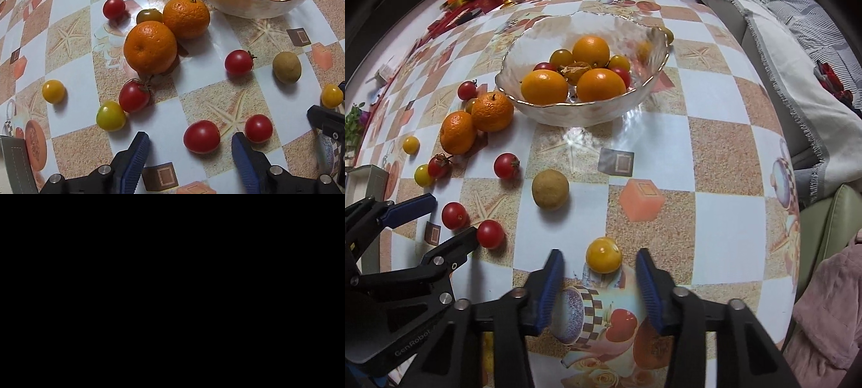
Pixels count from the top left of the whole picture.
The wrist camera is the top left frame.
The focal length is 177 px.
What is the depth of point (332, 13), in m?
0.15
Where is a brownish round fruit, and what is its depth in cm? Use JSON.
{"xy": [287, 67], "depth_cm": 11.7}
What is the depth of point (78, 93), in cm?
13.4
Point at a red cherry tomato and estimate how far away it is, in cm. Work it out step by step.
Position in the image: (201, 135)
Edge pixels: (183, 137), (220, 137)
Span in pixels = 220 - 183 = 37 px
True span ~ 2.4 cm
Distance = focal length * true span / span in pixels = 177 * 2.4 / 37 = 11.5 cm
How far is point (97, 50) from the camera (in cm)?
14.4
